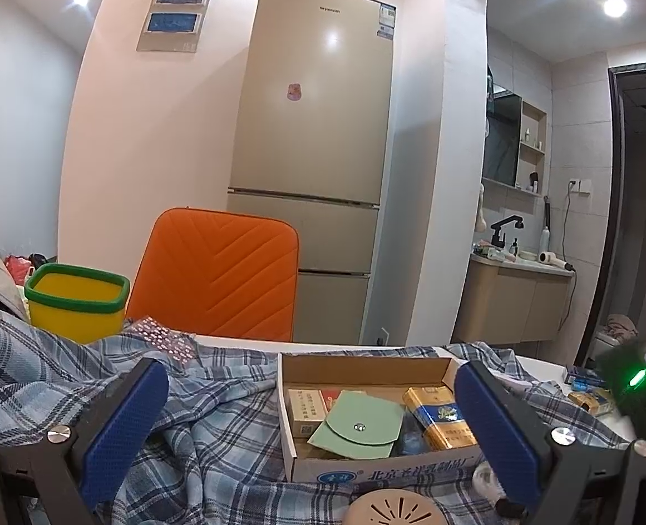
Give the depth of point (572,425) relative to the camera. 299 mm.
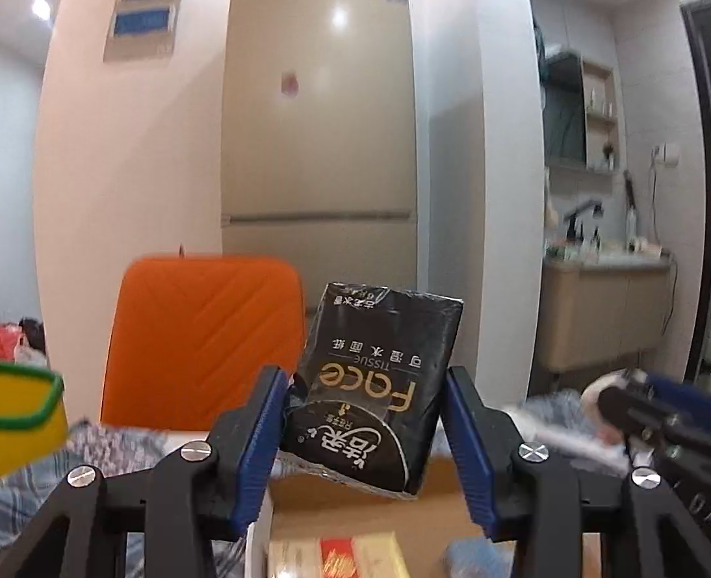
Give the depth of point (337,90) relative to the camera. 952 mm.
